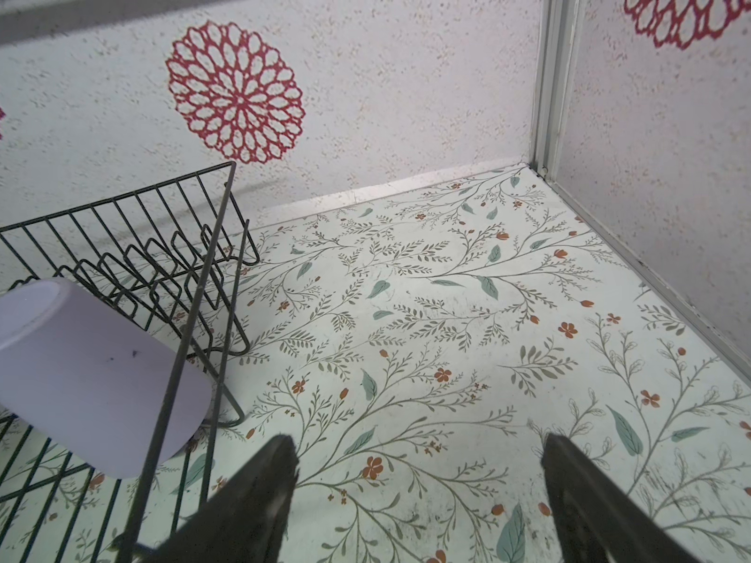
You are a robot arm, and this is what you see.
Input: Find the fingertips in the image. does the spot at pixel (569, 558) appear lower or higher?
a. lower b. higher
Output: a. lower
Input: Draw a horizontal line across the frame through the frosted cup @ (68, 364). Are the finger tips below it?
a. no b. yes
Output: b. yes
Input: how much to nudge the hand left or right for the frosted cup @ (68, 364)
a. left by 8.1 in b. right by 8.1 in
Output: a. left by 8.1 in
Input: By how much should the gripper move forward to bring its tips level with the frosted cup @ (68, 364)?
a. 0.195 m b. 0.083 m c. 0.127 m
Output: b. 0.083 m
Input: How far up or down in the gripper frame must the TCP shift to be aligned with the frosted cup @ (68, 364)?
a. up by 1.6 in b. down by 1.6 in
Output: b. down by 1.6 in
